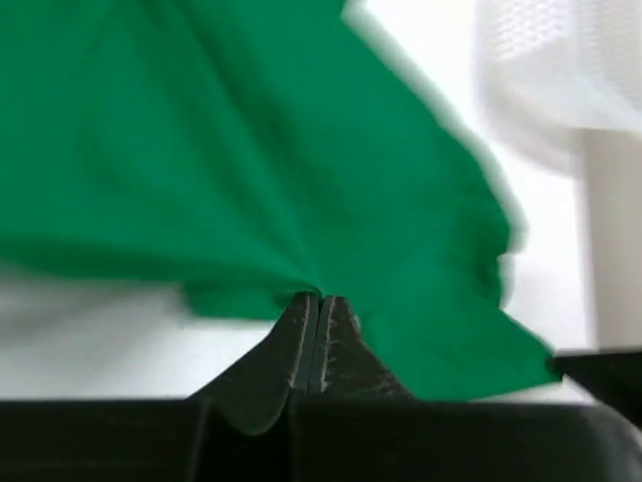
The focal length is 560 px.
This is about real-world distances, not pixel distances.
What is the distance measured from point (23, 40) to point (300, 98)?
0.150 meters

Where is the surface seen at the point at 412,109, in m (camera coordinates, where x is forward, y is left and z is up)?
(0.413, -0.068, 0.098)

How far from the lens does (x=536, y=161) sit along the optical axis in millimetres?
603

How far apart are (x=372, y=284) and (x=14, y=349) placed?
226 millimetres

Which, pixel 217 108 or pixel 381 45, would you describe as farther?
pixel 381 45

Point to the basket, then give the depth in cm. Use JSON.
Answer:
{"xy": [564, 28], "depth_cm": 49.7}

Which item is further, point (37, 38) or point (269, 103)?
point (269, 103)

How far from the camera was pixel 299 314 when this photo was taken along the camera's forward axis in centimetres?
12.5

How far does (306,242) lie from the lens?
34.8 centimetres

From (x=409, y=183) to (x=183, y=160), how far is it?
181 mm

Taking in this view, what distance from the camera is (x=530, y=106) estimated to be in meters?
0.599

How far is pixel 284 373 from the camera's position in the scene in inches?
3.57

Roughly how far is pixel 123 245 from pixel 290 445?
239mm

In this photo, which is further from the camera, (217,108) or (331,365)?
(217,108)

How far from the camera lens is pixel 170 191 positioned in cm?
28.2

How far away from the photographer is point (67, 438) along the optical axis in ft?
0.109

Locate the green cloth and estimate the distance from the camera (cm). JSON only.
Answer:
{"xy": [183, 112], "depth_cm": 29.5}

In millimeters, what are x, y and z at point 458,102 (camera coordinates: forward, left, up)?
(494, -124, 124)

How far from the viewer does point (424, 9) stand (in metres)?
0.465
